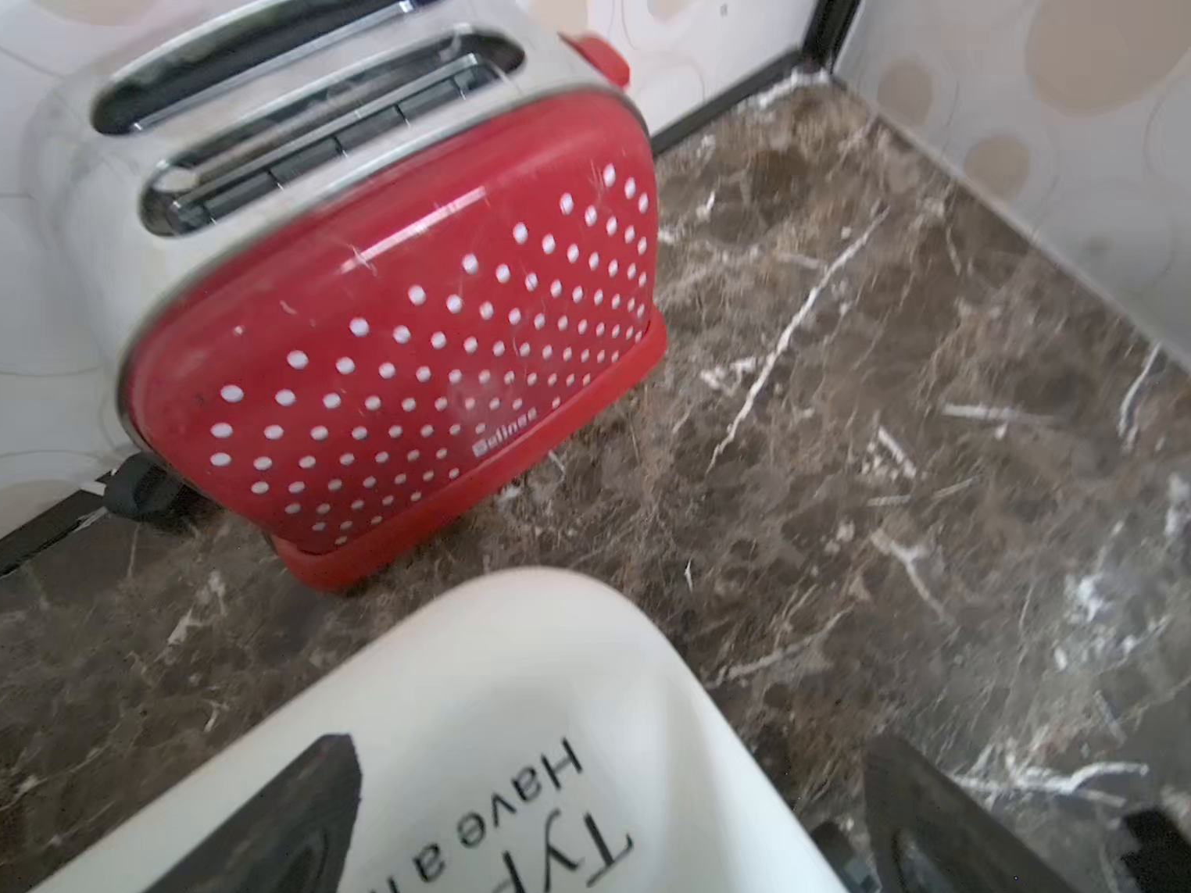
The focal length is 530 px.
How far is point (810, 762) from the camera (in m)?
0.305
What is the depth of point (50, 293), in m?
0.276
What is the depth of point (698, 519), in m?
0.350
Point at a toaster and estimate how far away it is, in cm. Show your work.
Location: (393, 349)
Opposite edges: (102, 370), (653, 154)
Size in the image = sqrt((653 - 102)^2 + (370 - 154)^2) = 592 px
Physical size: about 22.4 cm
Distance from the camera = focal length * physical size / size in the image = 530 * 22.4 / 592 = 20.1 cm
